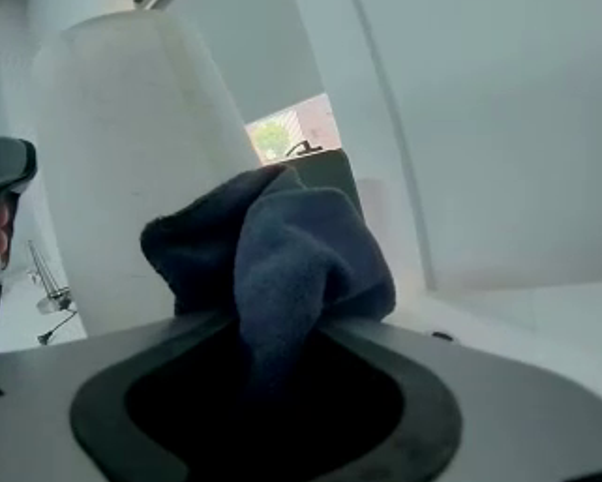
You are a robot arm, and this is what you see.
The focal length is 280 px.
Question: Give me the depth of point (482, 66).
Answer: 31.2 cm

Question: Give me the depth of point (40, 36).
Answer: 102.2 cm

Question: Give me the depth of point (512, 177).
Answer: 36.6 cm

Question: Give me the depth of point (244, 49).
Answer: 64.1 cm

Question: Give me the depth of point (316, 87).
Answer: 58.9 cm

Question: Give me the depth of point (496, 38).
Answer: 28.4 cm

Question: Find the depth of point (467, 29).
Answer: 29.4 cm

